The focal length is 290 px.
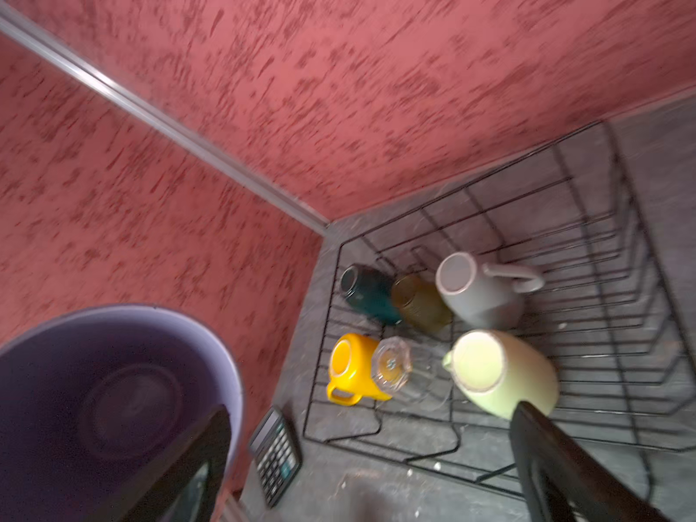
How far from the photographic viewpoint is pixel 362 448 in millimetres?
506

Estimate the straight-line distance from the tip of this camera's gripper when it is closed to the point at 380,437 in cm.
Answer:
45.3

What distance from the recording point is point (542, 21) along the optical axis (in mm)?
340

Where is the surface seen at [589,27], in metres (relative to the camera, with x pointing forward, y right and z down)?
(0.331, 0.294, -0.264)

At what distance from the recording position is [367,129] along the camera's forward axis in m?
0.58

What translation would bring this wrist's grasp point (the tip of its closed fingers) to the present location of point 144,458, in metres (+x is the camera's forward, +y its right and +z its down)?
(0.102, -0.136, 0.068)

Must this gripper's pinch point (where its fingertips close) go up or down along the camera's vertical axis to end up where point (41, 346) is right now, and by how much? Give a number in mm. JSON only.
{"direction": "up", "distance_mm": 19}

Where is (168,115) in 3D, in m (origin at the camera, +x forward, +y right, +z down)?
(0.732, -0.431, -0.328)

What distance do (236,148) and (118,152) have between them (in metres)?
0.25

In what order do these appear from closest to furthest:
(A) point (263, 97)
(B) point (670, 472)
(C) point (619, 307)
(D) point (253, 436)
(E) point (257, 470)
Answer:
(B) point (670, 472)
(C) point (619, 307)
(A) point (263, 97)
(E) point (257, 470)
(D) point (253, 436)

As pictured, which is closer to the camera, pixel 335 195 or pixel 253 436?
pixel 253 436

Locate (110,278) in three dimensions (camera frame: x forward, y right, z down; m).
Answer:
(0.665, -0.508, 0.034)

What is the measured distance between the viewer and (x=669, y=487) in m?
0.24

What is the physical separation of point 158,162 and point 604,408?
927mm

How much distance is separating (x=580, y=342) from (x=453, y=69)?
1.268 feet

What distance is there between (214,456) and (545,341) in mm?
395

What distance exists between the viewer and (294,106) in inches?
22.95

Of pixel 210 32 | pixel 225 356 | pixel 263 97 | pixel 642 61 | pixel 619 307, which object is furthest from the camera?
pixel 263 97

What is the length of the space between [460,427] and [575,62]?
484 millimetres

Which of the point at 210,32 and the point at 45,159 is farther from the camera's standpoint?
the point at 45,159

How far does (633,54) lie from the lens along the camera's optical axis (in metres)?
0.34

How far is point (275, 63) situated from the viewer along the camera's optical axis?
0.51 m

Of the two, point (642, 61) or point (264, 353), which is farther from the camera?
point (264, 353)

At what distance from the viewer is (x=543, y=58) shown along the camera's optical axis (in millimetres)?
374

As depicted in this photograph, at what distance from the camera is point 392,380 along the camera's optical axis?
0.37 m

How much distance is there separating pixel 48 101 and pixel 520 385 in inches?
37.05

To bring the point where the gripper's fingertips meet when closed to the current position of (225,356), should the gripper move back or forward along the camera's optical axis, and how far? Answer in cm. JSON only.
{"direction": "forward", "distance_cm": 4.3}
